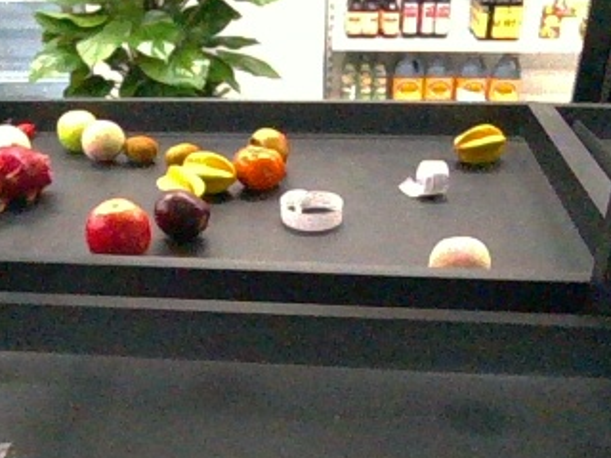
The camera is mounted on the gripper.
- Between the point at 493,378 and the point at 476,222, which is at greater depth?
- The point at 476,222
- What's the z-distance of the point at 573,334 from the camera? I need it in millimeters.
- 824 mm
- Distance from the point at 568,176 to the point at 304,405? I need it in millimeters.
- 637 mm
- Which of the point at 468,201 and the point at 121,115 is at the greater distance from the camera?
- The point at 121,115
